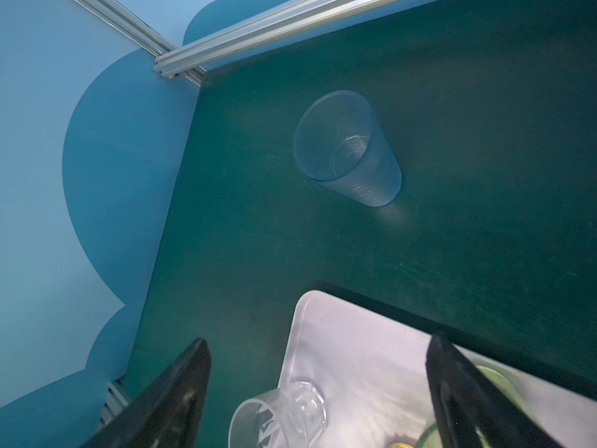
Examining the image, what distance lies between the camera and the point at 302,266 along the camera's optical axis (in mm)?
385

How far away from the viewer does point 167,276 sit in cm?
58.0

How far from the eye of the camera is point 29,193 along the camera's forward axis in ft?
1.559

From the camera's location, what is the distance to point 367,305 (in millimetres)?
321

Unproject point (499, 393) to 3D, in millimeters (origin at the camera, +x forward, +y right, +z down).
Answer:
(68, 54, 42)

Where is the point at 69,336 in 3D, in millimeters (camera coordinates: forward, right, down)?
(553, -455, 208)

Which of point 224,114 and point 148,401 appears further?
point 224,114

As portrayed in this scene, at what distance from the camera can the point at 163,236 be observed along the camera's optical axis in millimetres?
616

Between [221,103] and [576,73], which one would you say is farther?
[221,103]

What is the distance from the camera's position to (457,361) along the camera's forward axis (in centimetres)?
7.9

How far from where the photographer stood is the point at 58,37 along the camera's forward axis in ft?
1.530

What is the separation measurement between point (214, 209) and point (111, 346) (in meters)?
0.383

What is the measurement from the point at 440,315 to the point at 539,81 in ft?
0.847

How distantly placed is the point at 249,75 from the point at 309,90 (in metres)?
0.181

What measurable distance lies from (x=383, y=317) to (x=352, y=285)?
0.052m

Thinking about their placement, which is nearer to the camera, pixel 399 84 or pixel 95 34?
pixel 399 84

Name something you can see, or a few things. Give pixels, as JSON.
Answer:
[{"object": "tall pale blue glass", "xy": [348, 150]}]

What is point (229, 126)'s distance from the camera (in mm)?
544
